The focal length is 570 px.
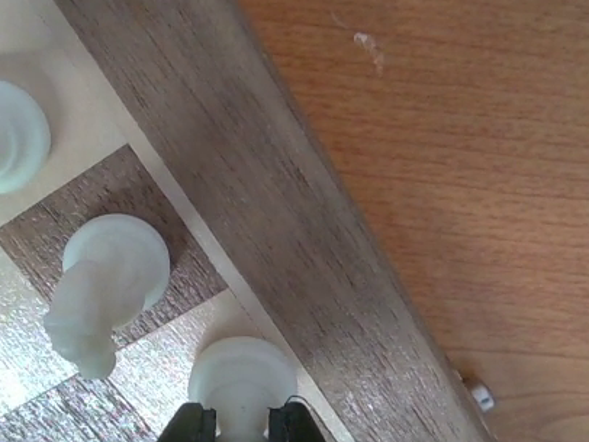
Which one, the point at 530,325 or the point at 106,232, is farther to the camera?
the point at 530,325

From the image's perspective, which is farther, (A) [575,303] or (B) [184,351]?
(A) [575,303]

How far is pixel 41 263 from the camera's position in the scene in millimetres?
96

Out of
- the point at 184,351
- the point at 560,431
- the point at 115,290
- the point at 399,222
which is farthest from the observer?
the point at 560,431

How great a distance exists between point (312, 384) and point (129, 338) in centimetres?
3.6

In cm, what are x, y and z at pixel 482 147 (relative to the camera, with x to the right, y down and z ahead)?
(3.8, -1.5, 12.1)

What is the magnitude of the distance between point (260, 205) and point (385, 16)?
4.6cm

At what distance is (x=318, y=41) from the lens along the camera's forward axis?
11.2cm

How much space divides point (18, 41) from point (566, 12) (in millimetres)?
99

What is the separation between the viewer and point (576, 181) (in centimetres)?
12.6

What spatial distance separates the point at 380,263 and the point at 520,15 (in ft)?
0.182

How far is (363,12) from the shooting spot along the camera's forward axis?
111 mm

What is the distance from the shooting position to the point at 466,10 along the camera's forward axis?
11.2 cm

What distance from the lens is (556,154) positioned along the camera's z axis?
4.85 inches

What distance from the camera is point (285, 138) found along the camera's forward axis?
0.093 metres

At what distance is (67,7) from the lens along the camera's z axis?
8.3 centimetres

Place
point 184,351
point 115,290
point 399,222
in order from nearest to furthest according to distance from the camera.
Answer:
1. point 115,290
2. point 184,351
3. point 399,222

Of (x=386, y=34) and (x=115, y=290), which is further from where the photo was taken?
(x=386, y=34)

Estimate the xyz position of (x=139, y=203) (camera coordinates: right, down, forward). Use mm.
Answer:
(-26, -3, 94)

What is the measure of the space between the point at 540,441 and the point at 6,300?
0.432ft

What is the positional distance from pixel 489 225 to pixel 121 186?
0.079m

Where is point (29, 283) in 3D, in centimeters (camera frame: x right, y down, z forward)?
(-4.7, 1.1, 9.7)

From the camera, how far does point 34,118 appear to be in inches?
3.29
